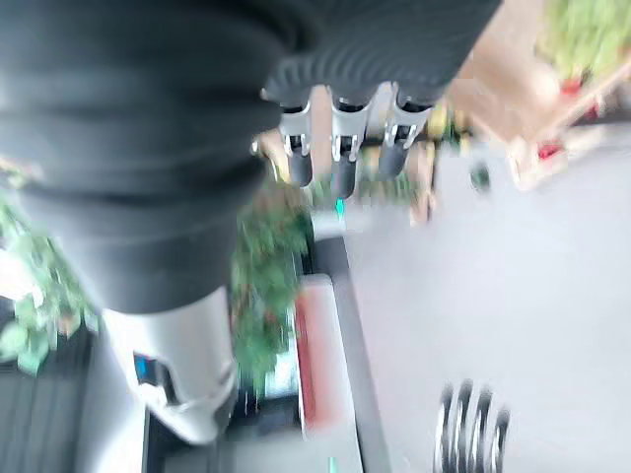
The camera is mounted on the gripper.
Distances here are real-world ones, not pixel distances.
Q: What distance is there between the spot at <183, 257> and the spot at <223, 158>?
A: ~0.028 metres
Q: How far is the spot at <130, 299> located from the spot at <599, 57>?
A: ~0.640 metres
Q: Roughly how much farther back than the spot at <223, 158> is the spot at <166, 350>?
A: ~0.030 metres
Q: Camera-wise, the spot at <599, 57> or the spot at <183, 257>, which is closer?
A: The spot at <183, 257>
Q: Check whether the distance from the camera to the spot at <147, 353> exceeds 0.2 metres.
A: No
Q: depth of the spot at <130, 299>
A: ~0.084 metres
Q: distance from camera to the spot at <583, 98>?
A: ~0.503 metres
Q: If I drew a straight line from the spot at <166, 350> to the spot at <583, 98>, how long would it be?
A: ~0.704 metres
